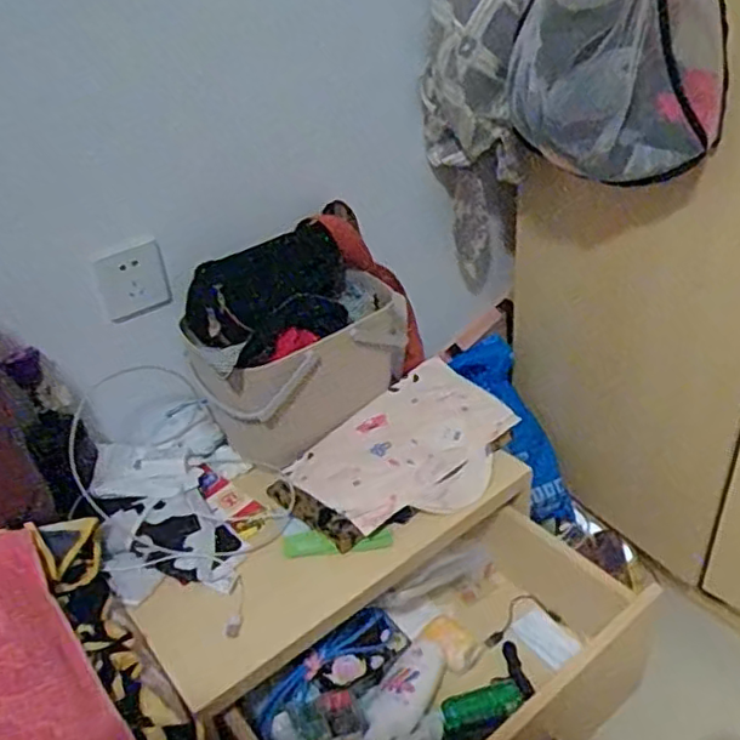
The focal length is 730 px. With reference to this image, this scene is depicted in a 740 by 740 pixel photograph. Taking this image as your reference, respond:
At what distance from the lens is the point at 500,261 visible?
48.56 inches

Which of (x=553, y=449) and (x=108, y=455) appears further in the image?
(x=553, y=449)

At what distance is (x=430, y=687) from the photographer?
0.85m

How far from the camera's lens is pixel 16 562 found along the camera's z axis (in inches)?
28.27

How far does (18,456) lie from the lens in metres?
0.81

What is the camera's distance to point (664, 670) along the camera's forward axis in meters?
1.22

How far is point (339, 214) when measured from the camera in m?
1.00

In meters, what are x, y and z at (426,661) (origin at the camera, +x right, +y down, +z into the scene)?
(0.067, 0.349, 0.867)

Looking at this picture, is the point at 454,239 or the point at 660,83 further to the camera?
the point at 454,239

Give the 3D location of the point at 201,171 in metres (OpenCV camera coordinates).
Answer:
(-0.272, -0.321, 1.175)

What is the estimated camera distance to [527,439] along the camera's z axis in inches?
51.29

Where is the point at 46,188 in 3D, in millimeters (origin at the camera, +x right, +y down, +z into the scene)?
(-352, -197, 789)

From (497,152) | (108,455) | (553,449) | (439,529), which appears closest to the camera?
(439,529)

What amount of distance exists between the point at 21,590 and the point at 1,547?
0.05 meters

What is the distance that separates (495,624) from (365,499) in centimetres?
25.7

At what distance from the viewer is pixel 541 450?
4.332 ft

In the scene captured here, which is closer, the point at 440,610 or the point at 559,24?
the point at 559,24

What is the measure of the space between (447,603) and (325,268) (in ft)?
1.56

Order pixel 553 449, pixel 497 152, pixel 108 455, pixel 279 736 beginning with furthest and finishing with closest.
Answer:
1. pixel 553 449
2. pixel 497 152
3. pixel 108 455
4. pixel 279 736

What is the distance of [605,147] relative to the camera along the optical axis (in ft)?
2.72

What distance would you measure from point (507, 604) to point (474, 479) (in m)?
0.20

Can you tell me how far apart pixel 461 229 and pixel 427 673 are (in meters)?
0.69

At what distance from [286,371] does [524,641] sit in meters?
0.46
